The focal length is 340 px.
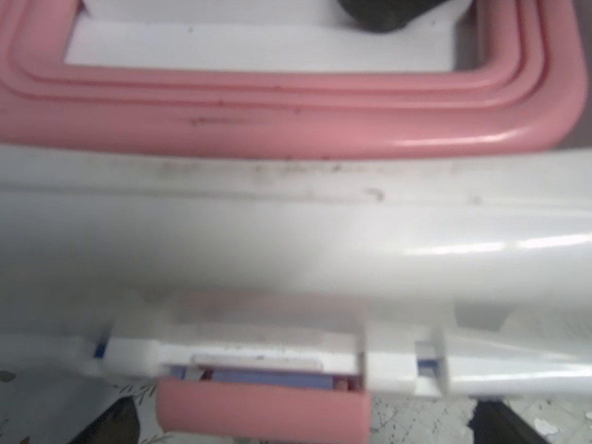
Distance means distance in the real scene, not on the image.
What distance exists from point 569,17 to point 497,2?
14mm

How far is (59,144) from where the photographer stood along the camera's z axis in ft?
0.214

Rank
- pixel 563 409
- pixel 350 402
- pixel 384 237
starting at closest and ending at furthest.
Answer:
1. pixel 384 237
2. pixel 350 402
3. pixel 563 409

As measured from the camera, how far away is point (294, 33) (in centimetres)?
8.0

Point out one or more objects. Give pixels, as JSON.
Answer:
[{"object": "pink latch", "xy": [265, 413]}]

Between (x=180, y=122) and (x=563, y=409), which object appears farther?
(x=563, y=409)

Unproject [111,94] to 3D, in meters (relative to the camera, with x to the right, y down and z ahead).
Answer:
(-0.035, -0.023, 0.066)

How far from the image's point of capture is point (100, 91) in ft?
0.218

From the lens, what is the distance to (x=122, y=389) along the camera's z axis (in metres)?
0.159

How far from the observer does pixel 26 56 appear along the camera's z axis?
7.1 centimetres

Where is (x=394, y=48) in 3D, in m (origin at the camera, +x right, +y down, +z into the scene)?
(0.022, -0.036, 0.076)

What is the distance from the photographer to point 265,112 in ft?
0.206

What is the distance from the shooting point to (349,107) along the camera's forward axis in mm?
62

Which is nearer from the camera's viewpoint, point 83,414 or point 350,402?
point 350,402

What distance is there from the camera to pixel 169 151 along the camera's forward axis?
64 millimetres

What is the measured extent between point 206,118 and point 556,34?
6.8 cm

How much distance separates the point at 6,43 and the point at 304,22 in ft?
0.205

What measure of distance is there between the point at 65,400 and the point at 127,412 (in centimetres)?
9.4
